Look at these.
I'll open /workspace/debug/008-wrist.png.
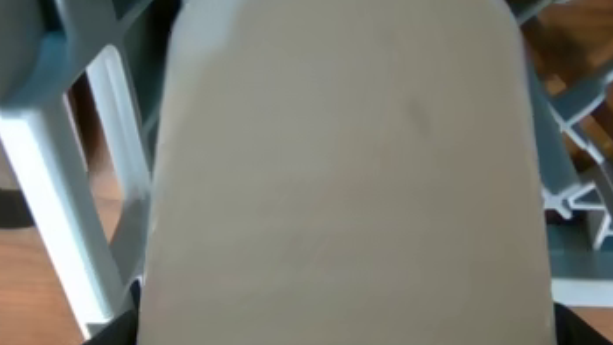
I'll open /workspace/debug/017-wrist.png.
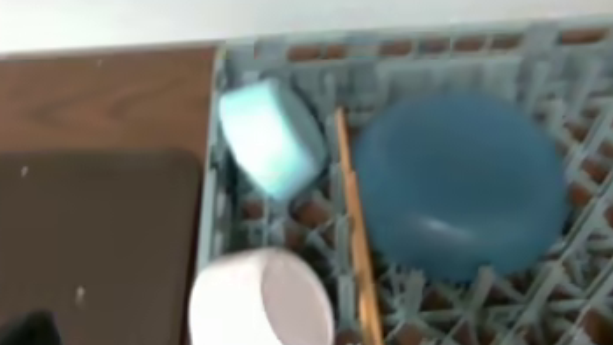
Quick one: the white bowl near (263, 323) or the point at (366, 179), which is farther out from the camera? point at (366, 179)
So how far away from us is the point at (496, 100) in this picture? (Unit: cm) 51.3
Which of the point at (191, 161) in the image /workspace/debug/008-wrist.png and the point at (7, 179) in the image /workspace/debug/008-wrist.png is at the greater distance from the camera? point at (7, 179) in the image /workspace/debug/008-wrist.png
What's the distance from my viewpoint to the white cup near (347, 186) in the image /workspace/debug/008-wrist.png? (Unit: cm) 7.7
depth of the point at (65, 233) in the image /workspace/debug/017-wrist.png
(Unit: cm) 57.6
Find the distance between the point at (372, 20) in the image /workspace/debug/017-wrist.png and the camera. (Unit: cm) 69.7
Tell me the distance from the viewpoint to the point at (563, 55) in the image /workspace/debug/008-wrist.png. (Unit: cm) 19.4
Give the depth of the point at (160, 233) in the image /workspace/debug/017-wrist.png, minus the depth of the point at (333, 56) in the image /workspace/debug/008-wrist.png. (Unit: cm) 48.6
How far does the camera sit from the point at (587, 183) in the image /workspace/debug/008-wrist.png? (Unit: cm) 21.4
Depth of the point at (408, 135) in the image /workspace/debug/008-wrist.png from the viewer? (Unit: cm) 7.9
